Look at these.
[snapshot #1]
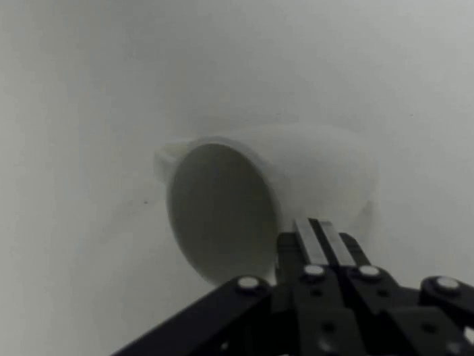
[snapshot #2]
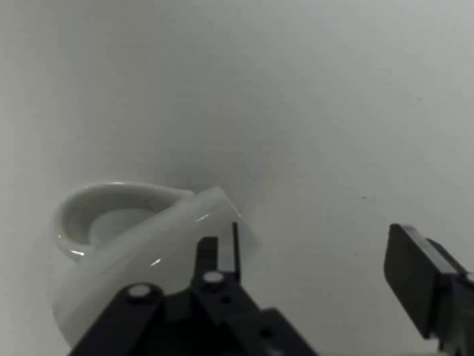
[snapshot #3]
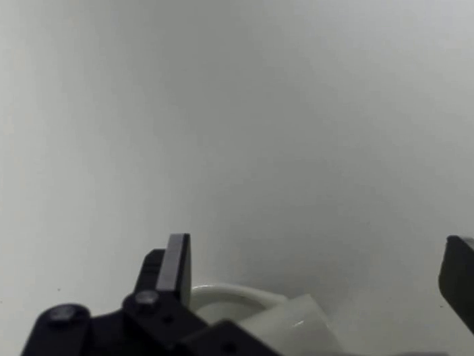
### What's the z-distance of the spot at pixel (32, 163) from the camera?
0.305 m

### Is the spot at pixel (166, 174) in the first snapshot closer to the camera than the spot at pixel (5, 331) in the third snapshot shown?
yes

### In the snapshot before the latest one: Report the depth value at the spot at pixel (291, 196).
0.294 m

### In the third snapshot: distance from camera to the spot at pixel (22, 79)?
0.292 m

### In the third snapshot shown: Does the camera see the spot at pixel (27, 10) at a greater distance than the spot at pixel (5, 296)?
no

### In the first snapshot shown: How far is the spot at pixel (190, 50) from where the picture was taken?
0.274 m

